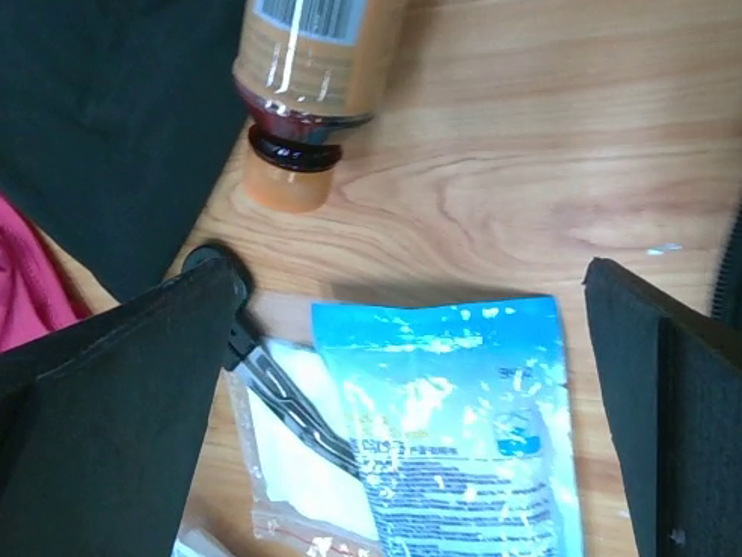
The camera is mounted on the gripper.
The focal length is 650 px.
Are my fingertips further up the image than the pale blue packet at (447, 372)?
Yes.

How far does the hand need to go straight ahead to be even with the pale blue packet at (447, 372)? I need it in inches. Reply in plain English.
Measured along the approach axis, the fingertips are short of the pale blue packet at (447, 372) by 0.6 inches.

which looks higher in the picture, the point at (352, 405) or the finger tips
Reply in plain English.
The finger tips are higher in the picture.

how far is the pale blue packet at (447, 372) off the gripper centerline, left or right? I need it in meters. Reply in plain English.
Measured left/right from the fingertips, the pale blue packet at (447, 372) sits 0.010 meters to the right.

